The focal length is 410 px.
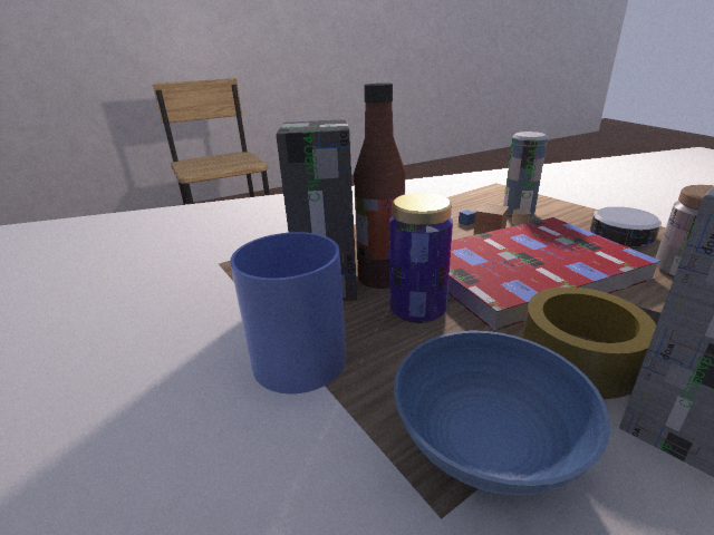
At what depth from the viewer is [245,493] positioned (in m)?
0.281

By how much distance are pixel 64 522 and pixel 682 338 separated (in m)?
0.415

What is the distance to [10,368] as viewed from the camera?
1.331 feet

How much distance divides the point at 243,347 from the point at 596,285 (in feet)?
1.295

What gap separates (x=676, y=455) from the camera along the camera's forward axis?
29.0 centimetres

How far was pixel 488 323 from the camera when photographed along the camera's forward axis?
43.8 centimetres

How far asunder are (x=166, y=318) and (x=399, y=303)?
0.267 m

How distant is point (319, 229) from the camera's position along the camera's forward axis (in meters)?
0.444

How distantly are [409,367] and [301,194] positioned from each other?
209 millimetres

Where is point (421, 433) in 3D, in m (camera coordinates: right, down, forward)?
(0.046, 0.119, 0.297)

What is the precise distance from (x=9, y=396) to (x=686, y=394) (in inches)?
21.29

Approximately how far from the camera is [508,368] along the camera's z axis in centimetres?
34.3

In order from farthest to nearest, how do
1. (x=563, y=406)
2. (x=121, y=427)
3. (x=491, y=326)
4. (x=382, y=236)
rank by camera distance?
(x=382, y=236), (x=491, y=326), (x=121, y=427), (x=563, y=406)

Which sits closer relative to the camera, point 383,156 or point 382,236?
point 383,156

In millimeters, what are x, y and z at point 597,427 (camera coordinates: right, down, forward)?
(156, 104, 268)

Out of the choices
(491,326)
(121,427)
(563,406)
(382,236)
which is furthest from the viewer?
(382,236)

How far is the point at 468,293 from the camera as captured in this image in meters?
0.460

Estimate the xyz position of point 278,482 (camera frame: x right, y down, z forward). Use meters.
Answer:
(-0.055, 0.150, 0.287)

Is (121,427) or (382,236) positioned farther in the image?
(382,236)

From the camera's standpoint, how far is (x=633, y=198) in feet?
2.501

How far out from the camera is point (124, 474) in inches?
11.69

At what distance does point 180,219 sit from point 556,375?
2.221ft
